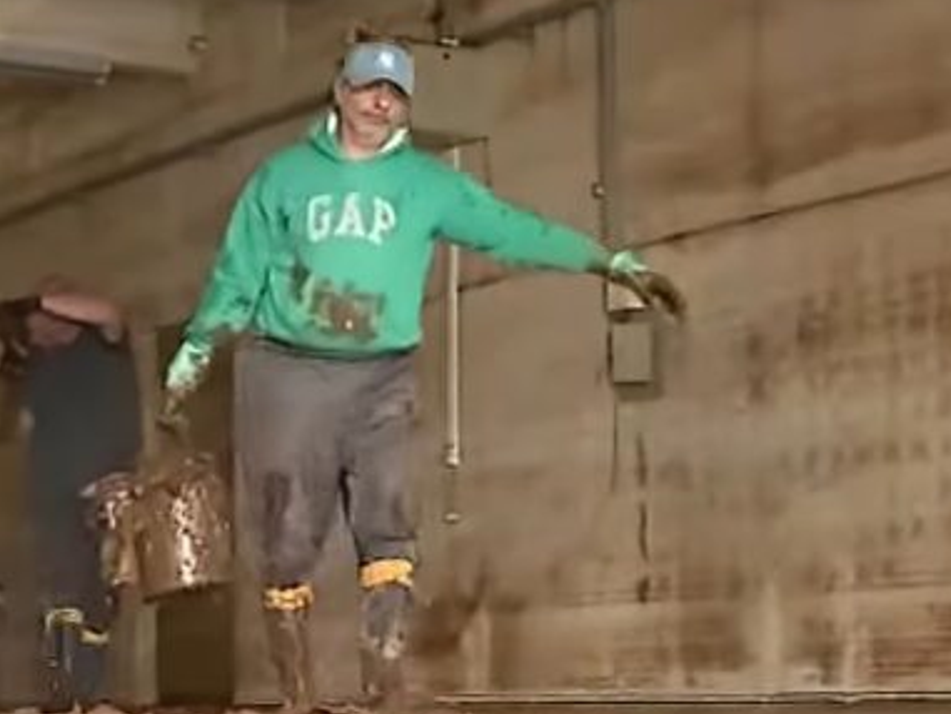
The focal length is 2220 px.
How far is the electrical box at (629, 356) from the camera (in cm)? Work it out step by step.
Edge pixels: (632, 318), (632, 387)
True size: about 20.4 cm
Apparent size = 387 - 318 = 69 px
Depth = focal length * true size / apparent size = 2220 * 20.4 / 69 = 656.3 cm
